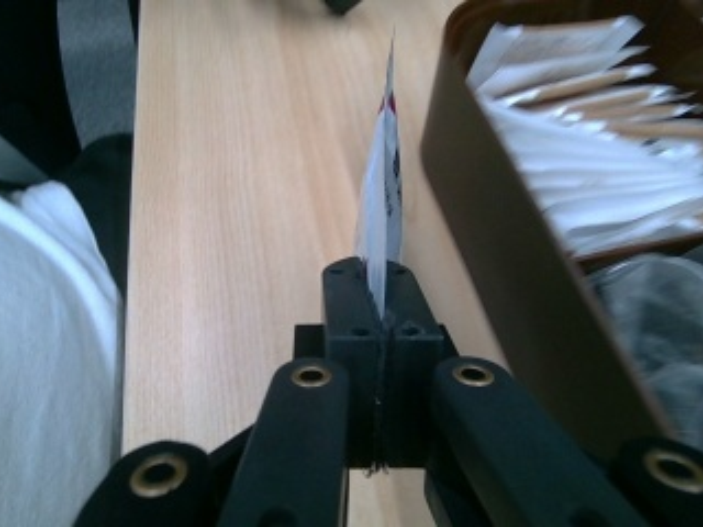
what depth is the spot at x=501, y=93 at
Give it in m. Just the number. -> 0.209
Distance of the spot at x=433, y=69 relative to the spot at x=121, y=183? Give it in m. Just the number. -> 0.186
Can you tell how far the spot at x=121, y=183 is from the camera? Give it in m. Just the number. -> 0.260
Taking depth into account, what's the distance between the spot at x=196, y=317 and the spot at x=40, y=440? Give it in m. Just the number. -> 0.066
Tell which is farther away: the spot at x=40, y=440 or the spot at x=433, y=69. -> spot at x=433, y=69
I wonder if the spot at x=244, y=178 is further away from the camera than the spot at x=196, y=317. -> yes
